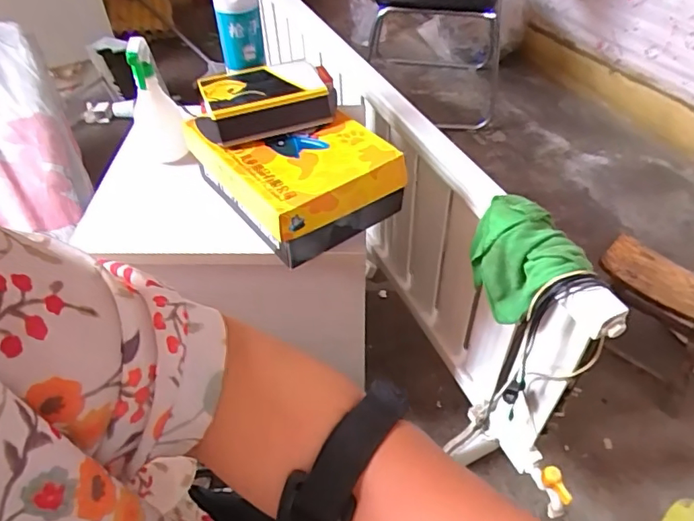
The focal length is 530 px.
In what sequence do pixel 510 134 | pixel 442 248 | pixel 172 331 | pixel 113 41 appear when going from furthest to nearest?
pixel 510 134 > pixel 113 41 > pixel 442 248 > pixel 172 331

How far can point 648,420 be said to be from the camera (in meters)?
1.15

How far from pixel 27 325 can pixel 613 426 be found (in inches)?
47.27

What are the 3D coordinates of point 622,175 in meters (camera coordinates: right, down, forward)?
(0.902, -0.279, 1.743)

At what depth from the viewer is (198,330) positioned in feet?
0.95

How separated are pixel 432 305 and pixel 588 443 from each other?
1.399 ft

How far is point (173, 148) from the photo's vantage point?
2.744ft

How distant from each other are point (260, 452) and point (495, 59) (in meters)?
2.16

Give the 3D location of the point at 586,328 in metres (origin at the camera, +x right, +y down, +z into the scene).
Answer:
(0.305, 0.086, 0.679)

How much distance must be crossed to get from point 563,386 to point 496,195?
299mm

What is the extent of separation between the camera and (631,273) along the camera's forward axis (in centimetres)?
110.1

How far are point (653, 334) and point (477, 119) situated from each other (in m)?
0.93

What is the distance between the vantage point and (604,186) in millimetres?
1671

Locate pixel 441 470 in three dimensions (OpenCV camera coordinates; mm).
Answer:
(44, 97, 246)

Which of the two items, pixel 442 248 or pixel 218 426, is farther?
pixel 442 248

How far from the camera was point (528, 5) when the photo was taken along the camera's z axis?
2173mm

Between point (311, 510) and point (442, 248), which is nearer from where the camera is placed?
point (311, 510)

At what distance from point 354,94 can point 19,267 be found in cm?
86.7

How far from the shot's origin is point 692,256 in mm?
1475

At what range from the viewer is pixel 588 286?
64.2 cm

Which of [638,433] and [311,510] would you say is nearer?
[311,510]

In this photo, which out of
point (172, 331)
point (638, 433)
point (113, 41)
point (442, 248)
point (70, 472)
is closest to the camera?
point (70, 472)

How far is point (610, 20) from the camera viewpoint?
1.88 m
